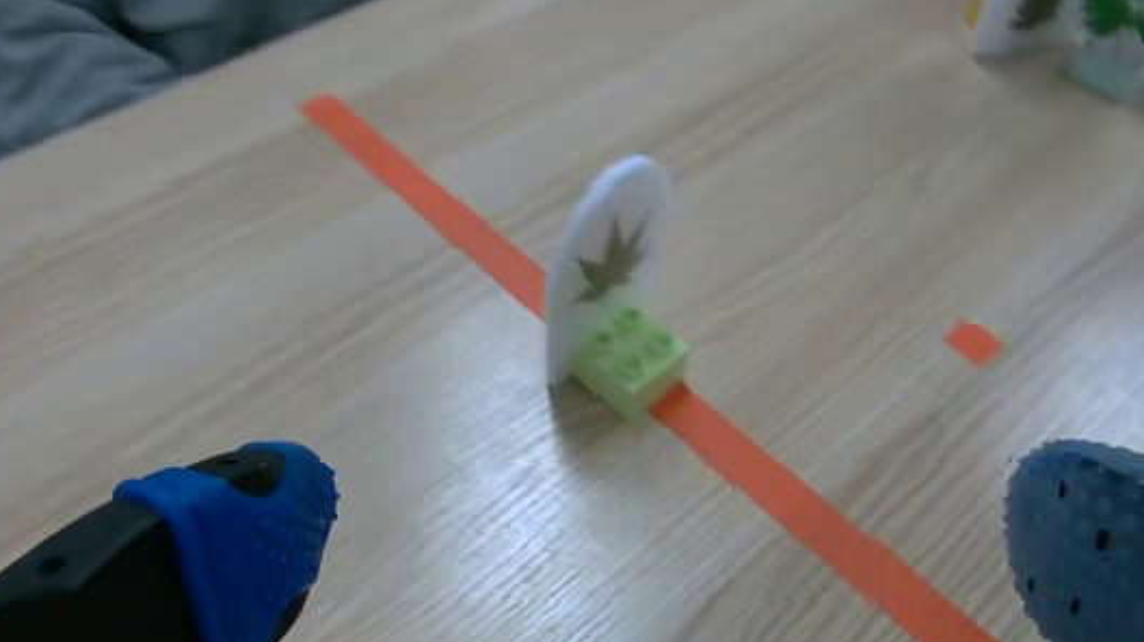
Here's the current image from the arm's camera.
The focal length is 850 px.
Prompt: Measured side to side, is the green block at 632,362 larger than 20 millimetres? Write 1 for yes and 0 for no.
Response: 1

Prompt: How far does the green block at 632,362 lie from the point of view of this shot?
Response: Estimated at 12.0 inches.

